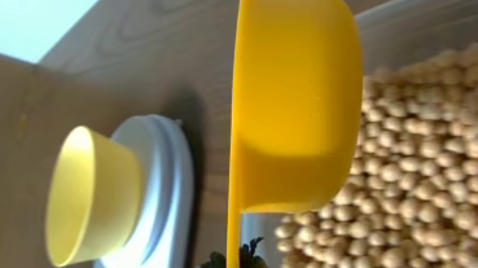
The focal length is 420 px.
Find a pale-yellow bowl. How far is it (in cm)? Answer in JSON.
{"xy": [93, 202], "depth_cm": 31.0}
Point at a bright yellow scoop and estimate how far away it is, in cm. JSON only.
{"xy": [298, 57], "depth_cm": 9.5}
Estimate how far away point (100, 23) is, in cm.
69.0
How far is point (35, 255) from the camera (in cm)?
72.8
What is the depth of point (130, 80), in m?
0.527
